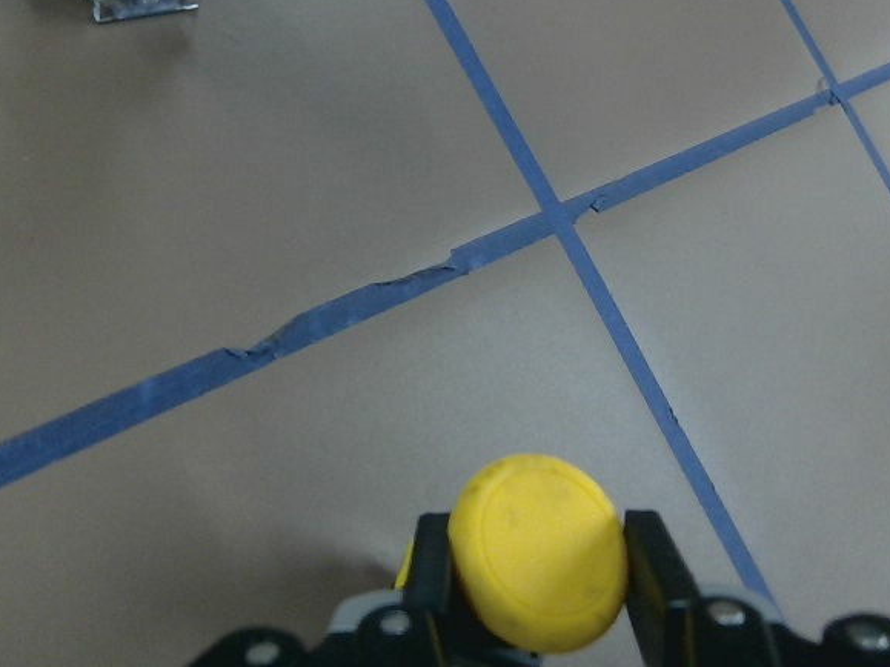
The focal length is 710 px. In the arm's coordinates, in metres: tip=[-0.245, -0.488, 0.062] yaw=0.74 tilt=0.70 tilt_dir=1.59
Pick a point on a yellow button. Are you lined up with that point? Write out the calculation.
Yellow button: at (538, 552)
Spot straight below the gripper: (536, 555)
Error right in the picture ≈ -0.010 m
Error up in the picture ≈ 0.000 m
Picture right, in the arm's axes = (cos(yaw), sin(yaw)) = (cos(0.74), sin(0.74)) = (0.738, 0.674)
Picture up, in the arm's axes = (-sin(yaw), cos(yaw)) = (-0.674, 0.738)
Move = error right × picture right + error up × picture up = -0.010 × (0.738, 0.674) + 0.000 × (-0.674, 0.738) = (-0.007, -0.007) m
Goal = tip + move = (-0.245, -0.488) + (-0.007, -0.007) = (-0.252, -0.495) m
Length of the move = √((-0.007)² + (-0.007)²) = 0.010 m
Lined up (within 0.02 m)? 0.010 < 0.02, so yes
